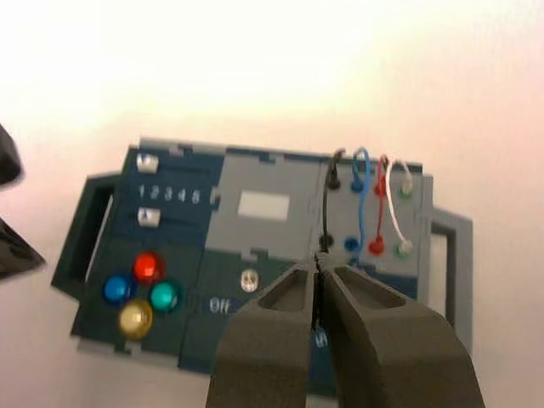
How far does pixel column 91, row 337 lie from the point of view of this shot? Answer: 33.8 centimetres.
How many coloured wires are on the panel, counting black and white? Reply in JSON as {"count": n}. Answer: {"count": 4}
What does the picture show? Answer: A blurry view past dark gripper fingers of a dark blue and grey panel with coloured buttons, wires and side handles on a pale surface.
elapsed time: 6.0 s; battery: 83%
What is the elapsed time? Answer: 6.0 s
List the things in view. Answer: A panel with handles, round coloured buttons, wires, sliders, a knob and a blank pale rectangle, plus dark gripper fingers.
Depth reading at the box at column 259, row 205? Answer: 35.6 centimetres.
